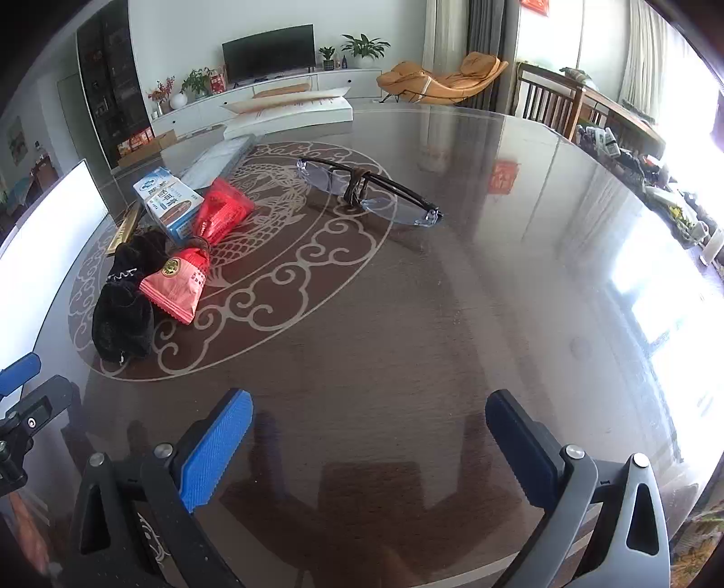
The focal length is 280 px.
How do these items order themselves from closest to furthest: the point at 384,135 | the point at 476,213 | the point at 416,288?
the point at 416,288
the point at 476,213
the point at 384,135

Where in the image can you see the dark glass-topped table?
(452, 294)

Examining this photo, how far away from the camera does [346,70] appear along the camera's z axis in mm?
1912

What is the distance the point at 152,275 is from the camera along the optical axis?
0.453ft

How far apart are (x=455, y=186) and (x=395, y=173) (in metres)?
0.060

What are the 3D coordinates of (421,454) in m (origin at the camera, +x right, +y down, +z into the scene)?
(0.024, 0.063, 0.108)

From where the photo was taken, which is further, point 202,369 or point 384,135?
point 384,135

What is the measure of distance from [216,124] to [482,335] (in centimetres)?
314.3

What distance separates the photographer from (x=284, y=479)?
0.101 m

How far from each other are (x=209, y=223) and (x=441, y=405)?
184mm

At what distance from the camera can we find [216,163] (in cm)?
26.6

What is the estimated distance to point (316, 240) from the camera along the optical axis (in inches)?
7.40

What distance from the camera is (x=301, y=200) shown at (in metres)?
0.221

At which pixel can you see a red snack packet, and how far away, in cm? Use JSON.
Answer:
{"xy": [178, 283], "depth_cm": 14.2}

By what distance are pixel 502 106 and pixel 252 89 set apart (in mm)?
2306

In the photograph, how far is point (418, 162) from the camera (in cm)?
26.6

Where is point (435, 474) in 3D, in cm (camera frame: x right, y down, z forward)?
(3.0, 7.0, 10.2)

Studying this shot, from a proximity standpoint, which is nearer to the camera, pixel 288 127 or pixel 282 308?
pixel 282 308

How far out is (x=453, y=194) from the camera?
226mm
